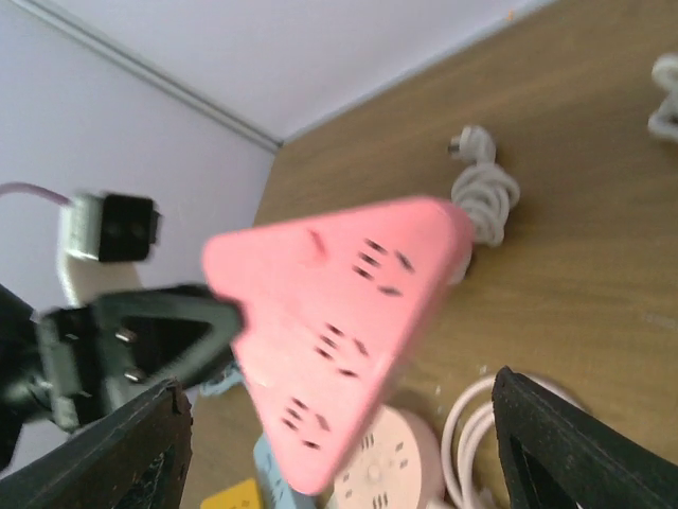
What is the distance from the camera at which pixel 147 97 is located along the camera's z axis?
0.748m

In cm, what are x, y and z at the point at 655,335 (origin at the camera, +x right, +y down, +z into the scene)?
(18.5, 4.7, 24.1)

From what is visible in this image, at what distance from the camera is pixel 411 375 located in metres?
0.372

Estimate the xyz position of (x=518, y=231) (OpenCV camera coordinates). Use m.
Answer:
(0.145, -0.020, 0.338)

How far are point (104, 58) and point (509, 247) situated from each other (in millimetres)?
739

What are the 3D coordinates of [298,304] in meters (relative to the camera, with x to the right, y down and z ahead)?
(-0.019, 0.022, 0.191)

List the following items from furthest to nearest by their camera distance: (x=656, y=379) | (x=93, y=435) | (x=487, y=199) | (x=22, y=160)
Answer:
1. (x=22, y=160)
2. (x=487, y=199)
3. (x=656, y=379)
4. (x=93, y=435)

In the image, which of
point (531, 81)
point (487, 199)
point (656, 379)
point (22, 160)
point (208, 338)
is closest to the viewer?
point (208, 338)

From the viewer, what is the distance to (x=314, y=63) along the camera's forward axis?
24.38 inches

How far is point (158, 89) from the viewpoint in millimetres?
759

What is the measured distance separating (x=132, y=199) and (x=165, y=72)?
0.613 m

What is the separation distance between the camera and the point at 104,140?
70.5 cm

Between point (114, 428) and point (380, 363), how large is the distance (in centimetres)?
11.5

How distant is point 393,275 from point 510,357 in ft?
0.619

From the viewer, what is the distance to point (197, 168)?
79.8cm

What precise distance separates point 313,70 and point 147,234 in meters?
0.470

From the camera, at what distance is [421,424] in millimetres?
330

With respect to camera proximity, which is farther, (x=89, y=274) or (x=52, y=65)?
(x=52, y=65)

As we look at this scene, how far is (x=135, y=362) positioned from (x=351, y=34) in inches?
19.48

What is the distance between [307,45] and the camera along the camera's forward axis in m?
0.585

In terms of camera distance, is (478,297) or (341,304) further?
(478,297)

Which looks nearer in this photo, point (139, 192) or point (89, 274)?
point (89, 274)

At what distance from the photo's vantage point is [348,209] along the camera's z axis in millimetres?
557
